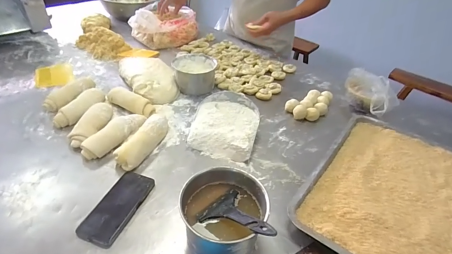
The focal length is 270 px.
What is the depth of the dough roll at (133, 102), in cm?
83.0
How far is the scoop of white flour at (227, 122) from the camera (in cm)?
74.9
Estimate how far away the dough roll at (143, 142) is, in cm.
69.8
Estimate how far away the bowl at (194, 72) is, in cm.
96.2
